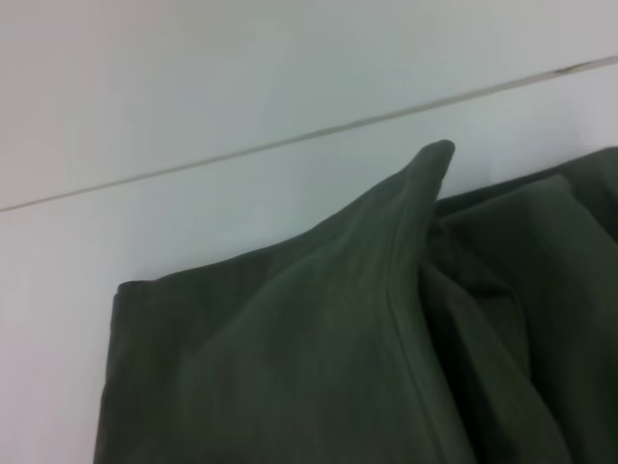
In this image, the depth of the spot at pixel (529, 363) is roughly 0.223 metres.
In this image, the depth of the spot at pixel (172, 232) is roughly 0.376 metres.
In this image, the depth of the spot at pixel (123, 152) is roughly 0.441 metres.
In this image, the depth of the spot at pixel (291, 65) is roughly 0.385 metres.
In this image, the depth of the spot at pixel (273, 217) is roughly 0.337 metres.
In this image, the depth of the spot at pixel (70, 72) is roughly 0.536 metres.
